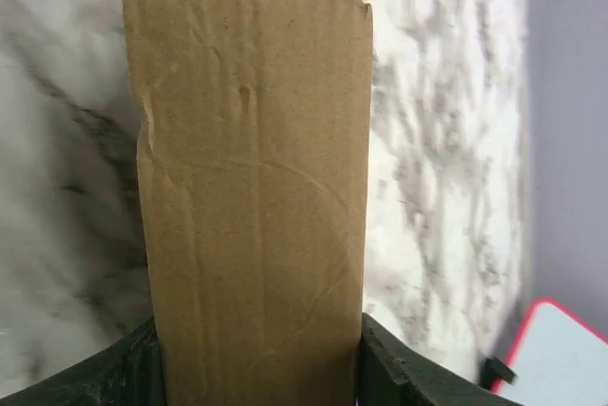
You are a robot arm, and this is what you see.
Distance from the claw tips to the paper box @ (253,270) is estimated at 40 millimeters.
